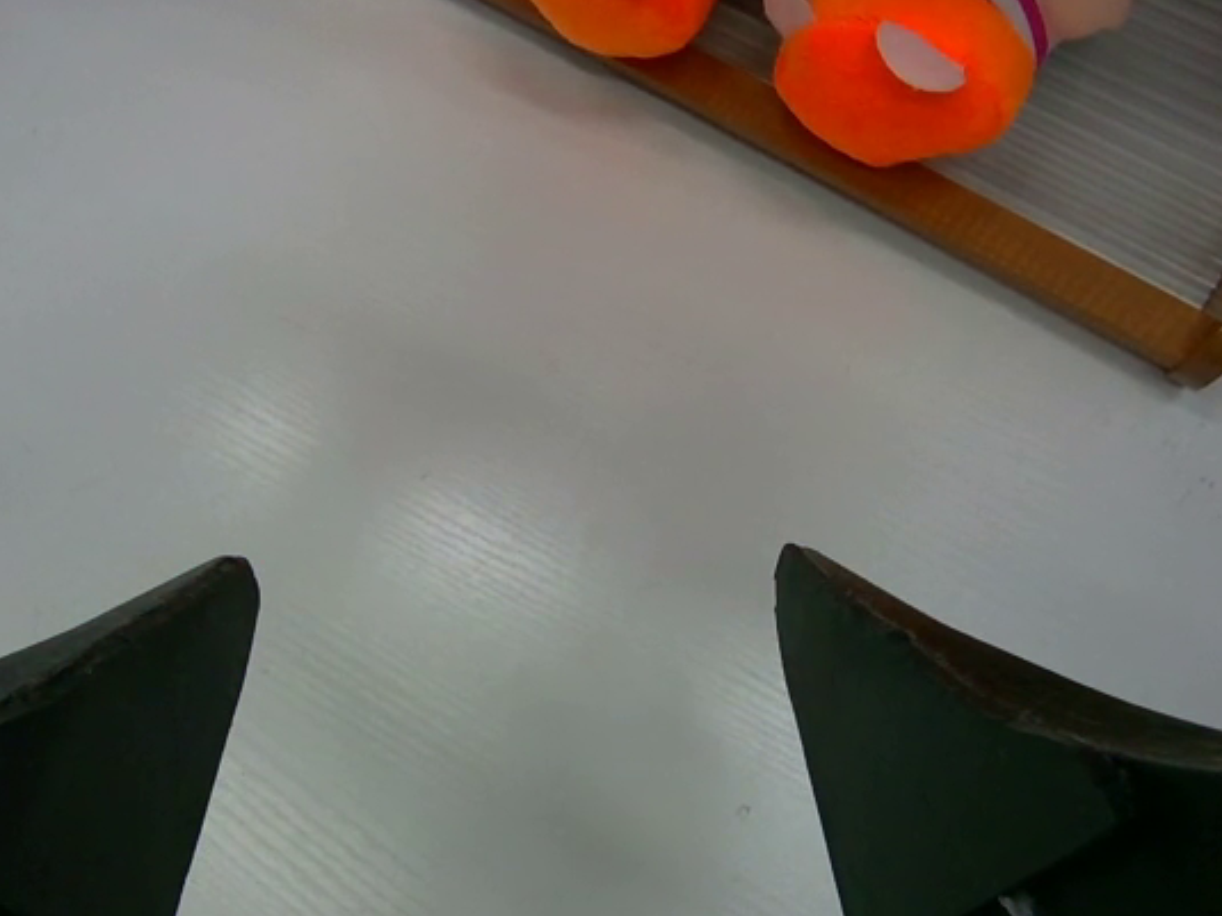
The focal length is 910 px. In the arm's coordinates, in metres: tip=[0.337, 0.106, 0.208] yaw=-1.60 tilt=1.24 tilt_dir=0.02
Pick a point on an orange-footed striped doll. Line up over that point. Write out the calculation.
Orange-footed striped doll: pixel (917, 21)
Going straight down, the gripper lands at: (599, 694)
Offset right in the image ~ 0.110 m
Offset up in the image ~ 0.184 m
Image right, in the arm's axes = (cos(yaw), sin(yaw)) = (cos(-1.60), sin(-1.60)) = (-0.029, -1.000)
Image up, in the arm's axes = (-sin(yaw), cos(yaw)) = (1.000, -0.029)
Move = offset right * image right + offset up * image up = 0.110 * (-0.029, -1.000) + 0.184 * (1.000, -0.029) = (0.181, -0.115) m
Target = tip + move = (0.337, 0.106) + (0.181, -0.115) = (0.518, -0.009) m
Length of the move = sqrt(0.181**2 + (-0.115)**2) = 0.214 m
Lined up before moving (within 0.02 m)? 0.214 >= 0.02, so no
